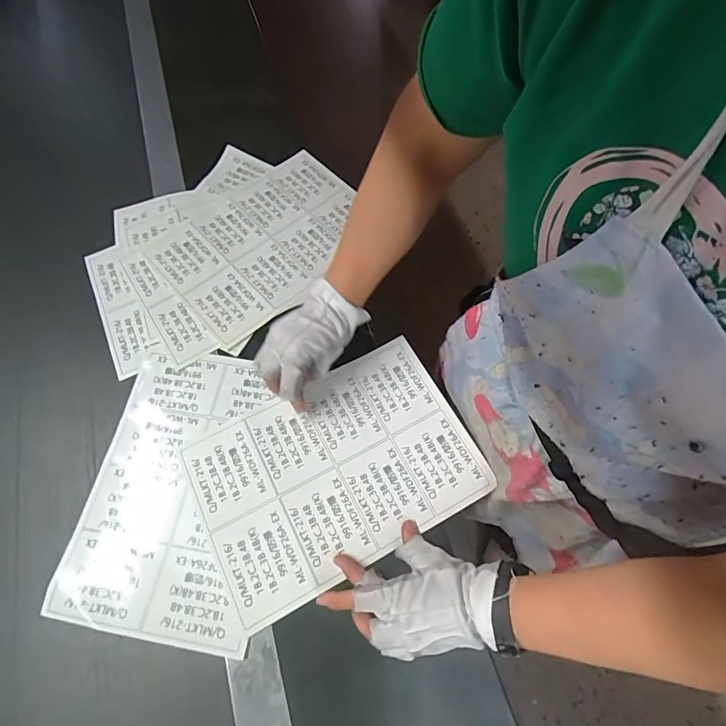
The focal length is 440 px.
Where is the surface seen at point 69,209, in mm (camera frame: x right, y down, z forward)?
(-770, -403, 1146)

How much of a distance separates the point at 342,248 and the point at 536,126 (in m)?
0.247

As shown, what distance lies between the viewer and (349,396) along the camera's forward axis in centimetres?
52.0

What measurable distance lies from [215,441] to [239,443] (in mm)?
29

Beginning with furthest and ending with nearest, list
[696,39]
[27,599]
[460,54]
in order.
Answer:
[27,599] → [460,54] → [696,39]

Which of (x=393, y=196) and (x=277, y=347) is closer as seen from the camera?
(x=393, y=196)

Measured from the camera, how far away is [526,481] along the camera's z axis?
1.320 ft

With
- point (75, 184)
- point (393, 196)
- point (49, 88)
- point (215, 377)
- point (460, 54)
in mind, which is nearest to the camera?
point (460, 54)

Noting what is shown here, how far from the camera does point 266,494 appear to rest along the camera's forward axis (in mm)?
469

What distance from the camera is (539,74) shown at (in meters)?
0.210

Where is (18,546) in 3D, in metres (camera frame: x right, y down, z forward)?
(-0.499, 0.266, 0.632)

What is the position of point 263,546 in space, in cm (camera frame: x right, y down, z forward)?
(-10.2, 18.8, 44.9)

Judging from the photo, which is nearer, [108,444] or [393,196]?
[393,196]

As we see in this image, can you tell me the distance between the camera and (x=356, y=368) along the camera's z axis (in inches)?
21.02

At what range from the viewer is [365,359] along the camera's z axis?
54.0 centimetres

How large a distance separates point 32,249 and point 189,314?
0.941m

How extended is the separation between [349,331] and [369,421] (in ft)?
0.356

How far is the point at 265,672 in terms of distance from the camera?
40.5 centimetres

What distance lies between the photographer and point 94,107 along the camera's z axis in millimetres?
1066

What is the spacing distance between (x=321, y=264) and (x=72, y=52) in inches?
32.78

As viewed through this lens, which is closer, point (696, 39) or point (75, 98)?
point (696, 39)

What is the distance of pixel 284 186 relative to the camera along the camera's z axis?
2.146 feet

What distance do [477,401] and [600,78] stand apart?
0.941ft
